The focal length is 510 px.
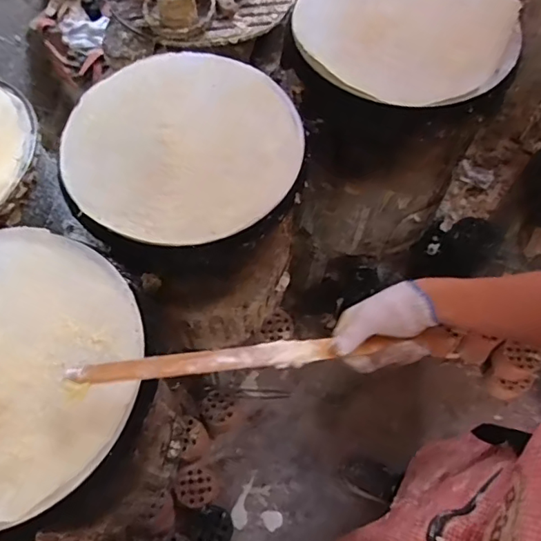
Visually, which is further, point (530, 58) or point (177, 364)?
point (530, 58)

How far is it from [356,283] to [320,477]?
1.772ft

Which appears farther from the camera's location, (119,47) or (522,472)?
(119,47)

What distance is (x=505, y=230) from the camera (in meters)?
1.10

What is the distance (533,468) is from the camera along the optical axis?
356 millimetres

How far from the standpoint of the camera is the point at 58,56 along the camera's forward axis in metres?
1.53

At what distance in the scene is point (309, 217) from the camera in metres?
1.30

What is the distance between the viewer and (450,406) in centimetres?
144.3

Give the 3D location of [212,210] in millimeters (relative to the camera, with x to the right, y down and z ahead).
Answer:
(-86, -88, 748)

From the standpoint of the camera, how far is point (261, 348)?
588 millimetres

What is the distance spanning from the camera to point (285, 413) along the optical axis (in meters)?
1.45

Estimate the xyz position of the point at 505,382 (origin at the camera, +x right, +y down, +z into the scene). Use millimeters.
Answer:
(625, 299, 1368)

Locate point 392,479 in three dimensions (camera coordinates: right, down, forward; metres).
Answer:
(0.308, 0.528, 1.276)

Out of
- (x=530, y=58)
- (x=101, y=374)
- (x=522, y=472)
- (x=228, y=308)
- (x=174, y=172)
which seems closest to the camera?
(x=522, y=472)

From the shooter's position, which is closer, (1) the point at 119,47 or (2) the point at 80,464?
(2) the point at 80,464

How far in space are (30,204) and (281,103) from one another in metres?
0.47

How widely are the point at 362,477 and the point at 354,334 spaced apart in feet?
2.81

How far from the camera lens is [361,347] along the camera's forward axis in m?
0.58

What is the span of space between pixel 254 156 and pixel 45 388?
44.5 centimetres

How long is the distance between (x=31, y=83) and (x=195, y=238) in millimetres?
1230

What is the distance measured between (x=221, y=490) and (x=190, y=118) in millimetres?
950

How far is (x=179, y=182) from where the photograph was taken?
0.77 m

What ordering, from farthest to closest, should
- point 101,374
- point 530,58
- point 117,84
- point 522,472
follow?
1. point 530,58
2. point 117,84
3. point 101,374
4. point 522,472
